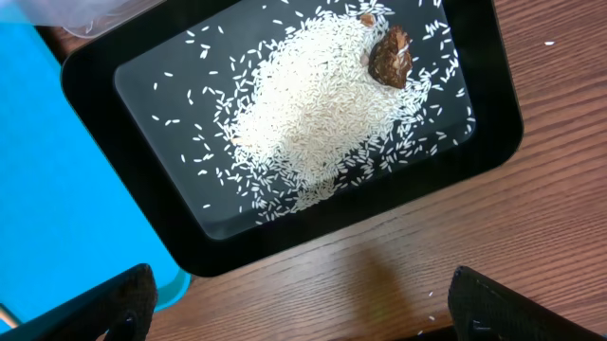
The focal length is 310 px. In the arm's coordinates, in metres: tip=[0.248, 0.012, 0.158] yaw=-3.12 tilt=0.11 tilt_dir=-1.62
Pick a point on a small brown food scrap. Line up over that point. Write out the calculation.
Small brown food scrap: at (391, 62)
Going straight down, the gripper lands at: (300, 149)
Error right in the image ≈ 0.058 m
Error up in the image ≈ 0.067 m
Image right, in the arm's axes = (cos(yaw), sin(yaw)) = (cos(-3.12), sin(-3.12)) = (-1.000, -0.022)
Image up, in the arm's axes = (-sin(yaw), cos(yaw)) = (0.022, -1.000)
Move = error right × image right + error up × image up = 0.058 × (-1.000, -0.022) + 0.067 × (0.022, -1.000) = (-0.057, -0.068) m
Goal = tip + move = (0.248, 0.012) + (-0.057, -0.068) = (0.191, -0.056) m
Length of the move = √((-0.057)² + (-0.068)²) = 0.089 m
Lined up before moving (within 0.02 m)? 0.089 ≥ 0.02, so no
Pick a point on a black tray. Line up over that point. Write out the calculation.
Black tray: at (207, 256)
Going straight down, the gripper lands at: (300, 149)
Error right in the image ≈ -0.079 m
Error up in the image ≈ -0.091 m
Image right, in the arm's axes = (cos(yaw), sin(yaw)) = (cos(-3.12), sin(-3.12)) = (-1.000, -0.022)
Image up, in the arm's axes = (-sin(yaw), cos(yaw)) = (0.022, -1.000)
Move = error right × image right + error up × image up = -0.079 × (-1.000, -0.022) + (-0.091) × (0.022, -1.000) = (0.077, 0.093) m
Goal = tip + move = (0.248, 0.012) + (0.077, 0.093) = (0.325, 0.105) m
Length of the move = √(0.077² + 0.093²) = 0.121 m
Lined up before moving (within 0.02 m)? 0.121 ≥ 0.02, so no
